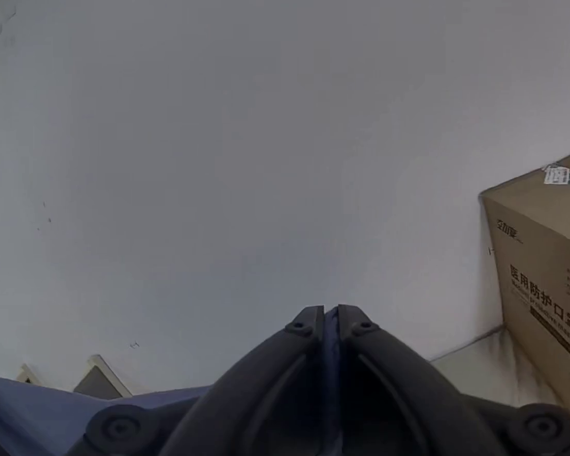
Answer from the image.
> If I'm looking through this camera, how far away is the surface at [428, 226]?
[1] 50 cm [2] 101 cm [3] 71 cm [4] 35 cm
[3]
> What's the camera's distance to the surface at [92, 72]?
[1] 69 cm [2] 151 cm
[1]
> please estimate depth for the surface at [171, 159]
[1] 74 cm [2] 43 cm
[1]
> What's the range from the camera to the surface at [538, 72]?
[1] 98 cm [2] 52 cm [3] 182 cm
[2]
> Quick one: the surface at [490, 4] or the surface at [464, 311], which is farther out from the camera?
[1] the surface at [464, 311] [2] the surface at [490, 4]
[1]
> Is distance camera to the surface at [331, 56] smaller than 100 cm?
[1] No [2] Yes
[2]
